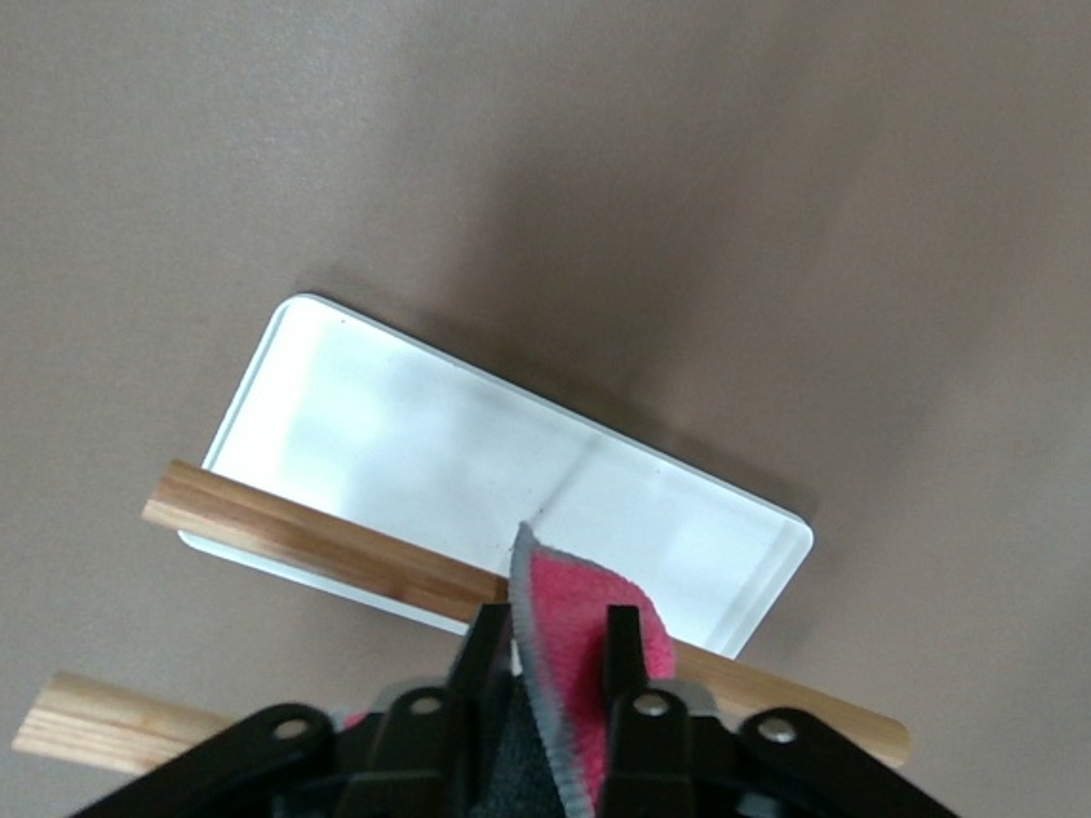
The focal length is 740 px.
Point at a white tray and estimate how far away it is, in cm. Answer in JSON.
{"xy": [430, 439], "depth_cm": 28.2}
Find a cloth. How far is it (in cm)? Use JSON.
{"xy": [582, 675], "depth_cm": 14.0}
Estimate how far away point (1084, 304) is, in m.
0.326
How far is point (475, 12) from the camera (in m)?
0.241
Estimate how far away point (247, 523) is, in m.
0.169
